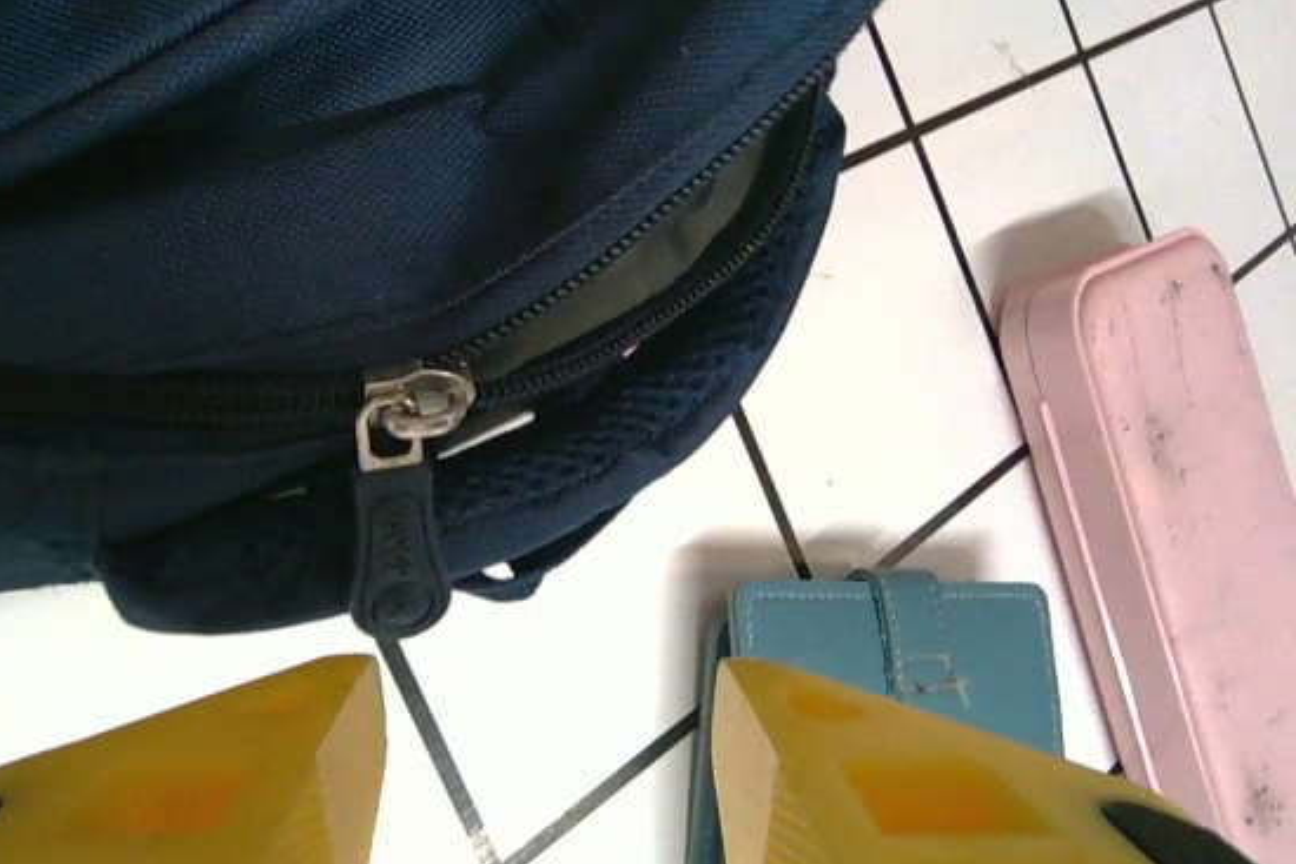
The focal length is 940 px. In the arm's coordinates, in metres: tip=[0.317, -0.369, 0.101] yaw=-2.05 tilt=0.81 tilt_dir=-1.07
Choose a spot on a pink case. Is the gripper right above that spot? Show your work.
Pink case: at (1167, 474)
Going straight down, the gripper lands at: (300, 624)
Offset right in the picture ≈ 0.235 m
Offset up in the picture ≈ 0.033 m
Picture right, in the arm's axes = (cos(yaw), sin(yaw)) = (cos(-2.05), sin(-2.05)) = (-0.461, -0.887)
Picture up, in the arm's axes = (-sin(yaw), cos(yaw)) = (0.887, -0.461)
Move = offset right · picture right + offset up · picture up = 0.235 · (-0.461, -0.887) + 0.033 · (0.887, -0.461) = (-0.079, -0.224) m
Target = tip + move = (0.317, -0.369) + (-0.079, -0.224) = (0.238, -0.593) m
Distance to move = √((-0.079)² + (-0.224)²) = 0.238 m
Lined up (within 0.02 m)? 0.238 ≥ 0.02, so no
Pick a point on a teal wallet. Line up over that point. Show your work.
Teal wallet: at (896, 650)
Going straight down, the gripper lands at: (300, 624)
Offset right in the picture ≈ 0.130 m
Offset up in the picture ≈ -0.010 m
Picture right, in the arm's axes = (cos(yaw), sin(yaw)) = (cos(-2.05), sin(-2.05)) = (-0.461, -0.887)
Picture up, in the arm's axes = (-sin(yaw), cos(yaw)) = (0.887, -0.461)
Move = offset right · picture right + offset up · picture up = 0.130 · (-0.461, -0.887) + (-0.010) · (0.887, -0.461) = (-0.069, -0.111) m
Target = tip + move = (0.317, -0.369) + (-0.069, -0.111) = (0.248, -0.480) m
Distance to move = √((-0.069)² + (-0.111)²) = 0.131 m
Lined up already (within 0.02 m)? 0.131 ≥ 0.02, so no
